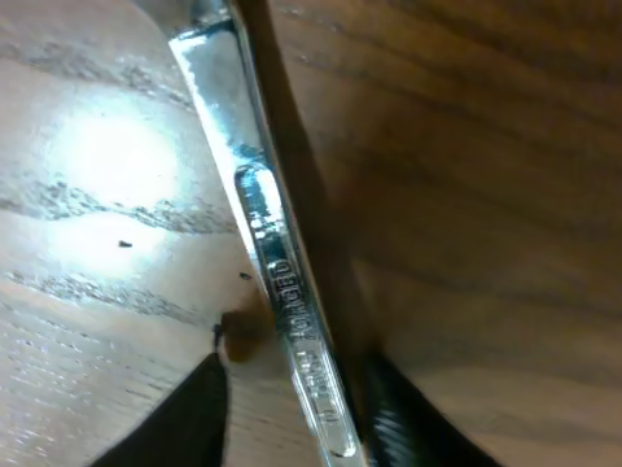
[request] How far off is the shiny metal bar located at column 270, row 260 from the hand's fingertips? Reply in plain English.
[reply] Straight-line range from the fingertips to the shiny metal bar located at column 270, row 260: 0.035 metres.
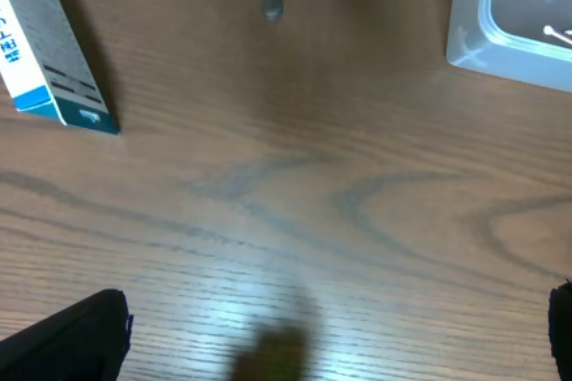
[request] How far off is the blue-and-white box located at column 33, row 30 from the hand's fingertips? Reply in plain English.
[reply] Straight-line range from the fingertips to the blue-and-white box located at column 33, row 30: 0.273 metres.
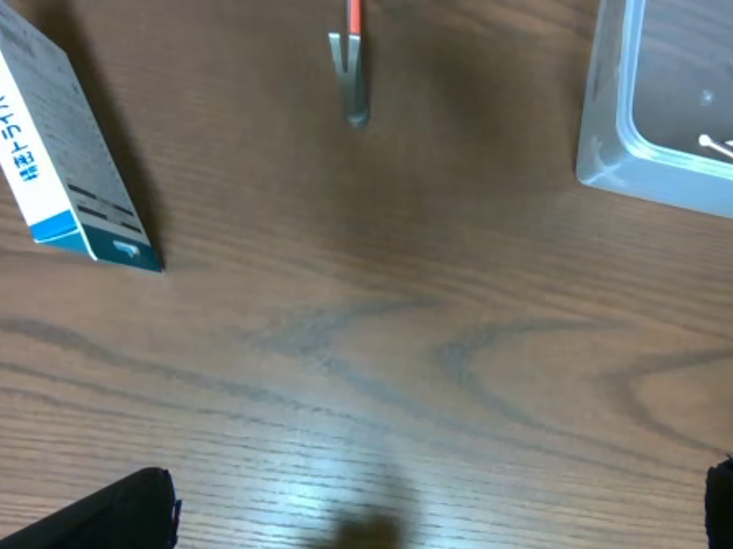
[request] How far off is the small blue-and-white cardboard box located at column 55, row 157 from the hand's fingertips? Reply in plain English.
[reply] Straight-line range from the fingertips to the small blue-and-white cardboard box located at column 55, row 157: 0.262 metres.
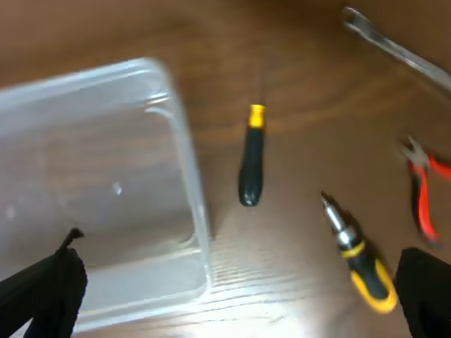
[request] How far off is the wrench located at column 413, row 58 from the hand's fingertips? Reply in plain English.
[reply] Straight-line range from the fingertips to the wrench located at column 413, row 58: 0.311 metres.
